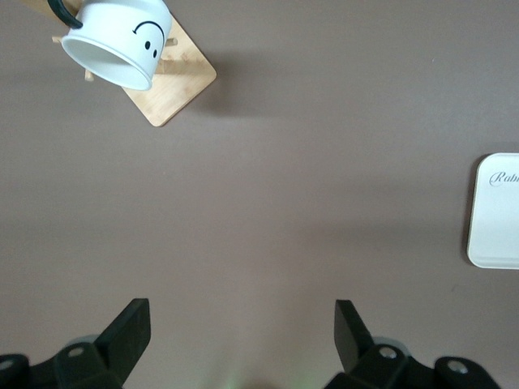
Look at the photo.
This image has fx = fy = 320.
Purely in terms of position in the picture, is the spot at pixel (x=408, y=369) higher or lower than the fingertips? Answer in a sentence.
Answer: In the picture, the spot at pixel (x=408, y=369) appears lower than the fingertips.
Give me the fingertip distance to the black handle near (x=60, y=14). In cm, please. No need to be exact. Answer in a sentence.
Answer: The distance from the fingertips to the black handle near (x=60, y=14) is 33 centimetres.
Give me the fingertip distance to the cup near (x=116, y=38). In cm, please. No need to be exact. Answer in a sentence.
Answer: The distance from the fingertips to the cup near (x=116, y=38) is 30 centimetres.
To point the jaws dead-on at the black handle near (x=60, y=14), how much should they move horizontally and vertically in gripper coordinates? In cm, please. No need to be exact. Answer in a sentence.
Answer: To center the black handle near (x=60, y=14) on the tool axis, the gripper moves 18 centimetres left and 23 centimetres up.
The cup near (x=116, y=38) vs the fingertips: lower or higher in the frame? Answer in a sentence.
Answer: The cup near (x=116, y=38) is higher in the frame.
